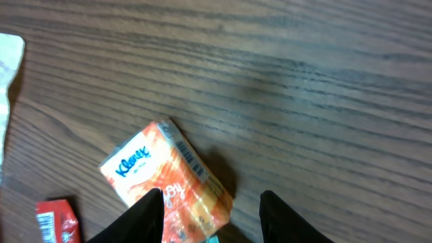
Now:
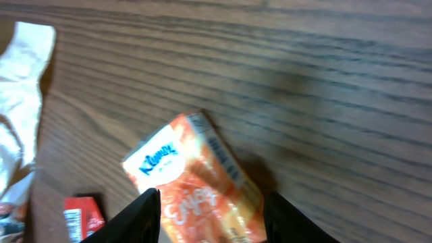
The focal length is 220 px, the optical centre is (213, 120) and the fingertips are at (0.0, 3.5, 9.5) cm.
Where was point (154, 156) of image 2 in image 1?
[129, 160]
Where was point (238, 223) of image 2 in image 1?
[204, 211]
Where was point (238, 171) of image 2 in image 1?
[203, 168]
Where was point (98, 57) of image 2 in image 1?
[69, 67]
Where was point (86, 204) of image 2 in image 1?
[59, 207]
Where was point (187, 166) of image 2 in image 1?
[159, 166]
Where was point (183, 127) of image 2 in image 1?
[154, 133]
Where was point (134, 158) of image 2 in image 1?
[111, 162]
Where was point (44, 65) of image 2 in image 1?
[13, 73]
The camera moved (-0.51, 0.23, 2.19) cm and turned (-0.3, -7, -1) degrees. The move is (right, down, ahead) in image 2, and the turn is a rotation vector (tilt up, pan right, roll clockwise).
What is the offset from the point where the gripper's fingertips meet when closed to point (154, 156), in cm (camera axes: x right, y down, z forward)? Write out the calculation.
In image 1: (129, 160)
Lens distortion: small
Corrected for the turn = (129, 160) rotated by (0.3, 7, 1) degrees = (158, 156)
Parallax in x = 158 − 154 = 4 px, too small to triangulate
Estimated depth ≈ 11.9 cm
Right of the camera = (x − centre x) × depth / focal length = (154 − 213) × 11.9 / 220 = -3.2 cm
Down from the camera = (y − centre y) × depth / focal length = (156 − 120) × 11.9 / 220 = 1.9 cm
Offset = (right, down, depth) − fingertips = (-3.2, 1.9, 11.9) − (0.0, 3.5, 9.5) = (-3.2, -1.6, 2.4) cm
Would the fingertips close on that exact spot? no
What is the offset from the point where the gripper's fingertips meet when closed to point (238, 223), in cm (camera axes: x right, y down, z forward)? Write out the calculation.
In image 1: (204, 211)
Lens distortion: small
Corrected for the turn = (204, 211) rotated by (0.3, 7, 1) degrees = (229, 210)
Parallax in y = 210 − 223 = -13 px
Pixels from centre = 210 − 120 = 90 px
Depth = (focal length × move down − pixels from centre × move ahead) / parallax = (220 × 0.23 − 90 × 2.19) / (-13) = (50.6 − 197.1) / (-13) = -146.5 / (-13) = 11.3 cm
Right of the camera = (x − centre x) × depth / focal length = (238 − 213) × 11.3 / 220 = 1.3 cm
Down from the camera = (y − centre y) × depth / focal length = (223 − 120) × 11.3 / 220 = 5.3 cm
Offset = (right, down, depth) − fingertips = (1.3, 5.3, 11.3) − (0.0, 3.5, 9.5) = (1.3, 1.8, 1.8) cm
Would the fingertips close on that exact spot? no
